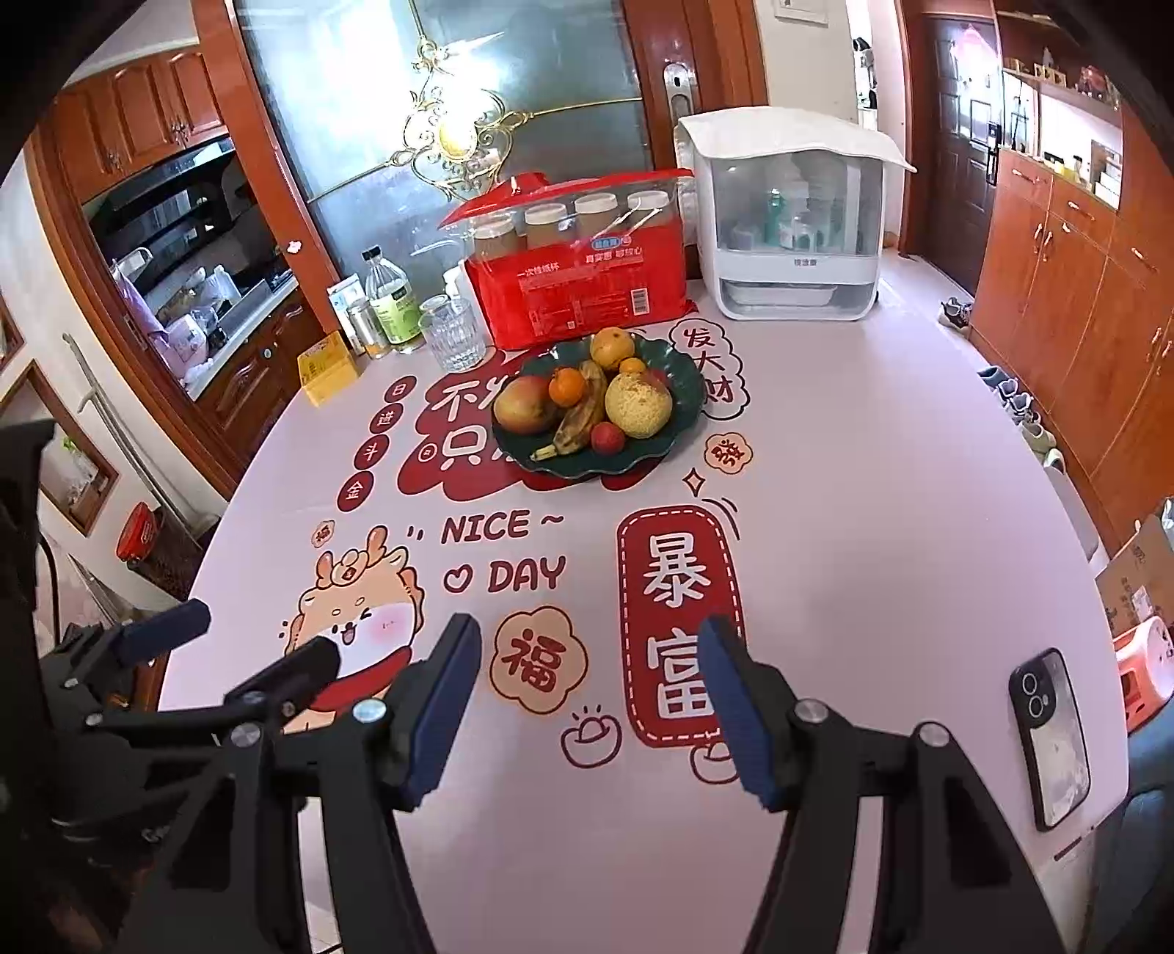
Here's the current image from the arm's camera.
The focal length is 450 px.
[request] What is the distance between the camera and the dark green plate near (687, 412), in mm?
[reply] Somewhere near 445 mm.
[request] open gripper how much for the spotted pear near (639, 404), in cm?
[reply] About 6.5 cm, judging by the image.
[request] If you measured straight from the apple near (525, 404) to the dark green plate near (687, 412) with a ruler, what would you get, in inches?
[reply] 6.5 in
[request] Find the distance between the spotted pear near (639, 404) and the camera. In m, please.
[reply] Estimated at 0.417 m.
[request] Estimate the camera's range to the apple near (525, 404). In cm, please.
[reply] It's about 44.5 cm away.
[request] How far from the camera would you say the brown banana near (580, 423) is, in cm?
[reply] Approximately 44.3 cm.
